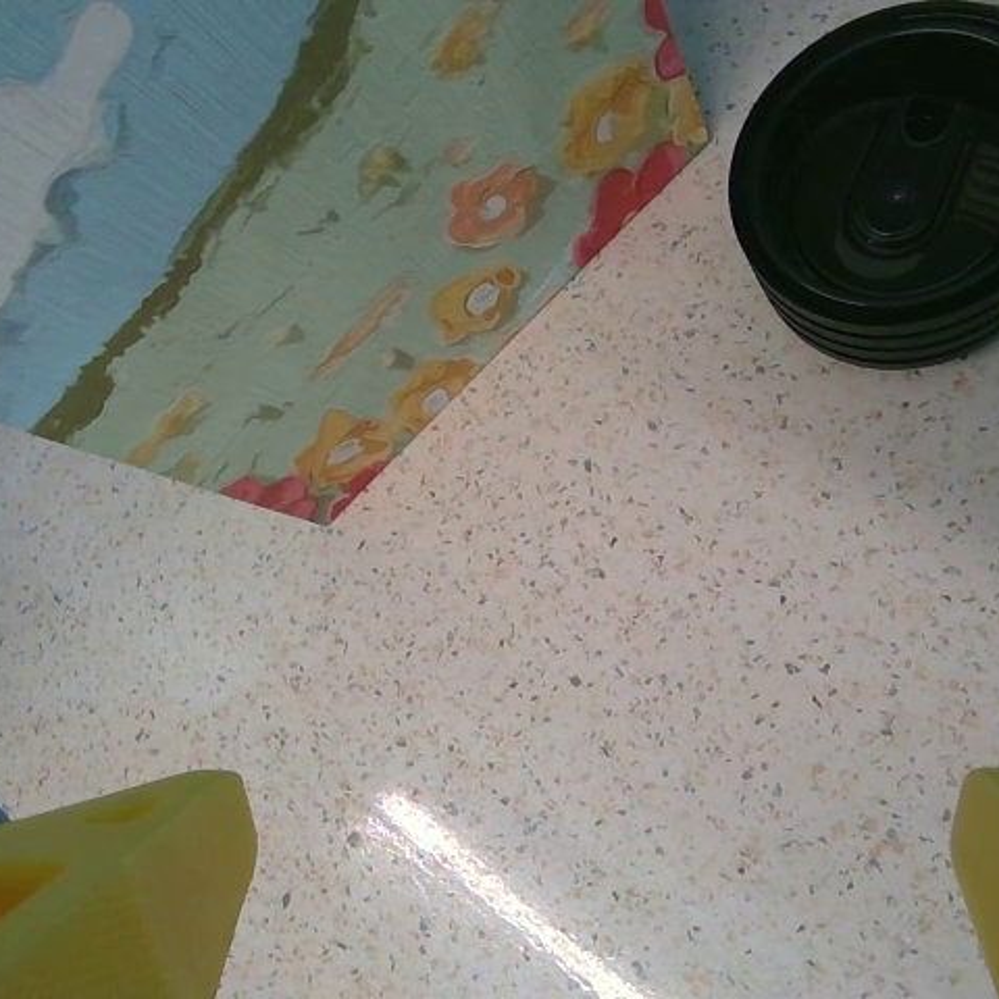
Give the lateral move that would center the gripper on the black lid.
Answer: Right by 8.9 centimetres.
Would the hand remain short of the black lid following a 7 centimetres forward move along its axis? Return a boolean.
Answer: True
how much up/down does the arm need to go, in the gripper frame, to face the black lid straight on
Answer: Up by 6.0 centimetres.
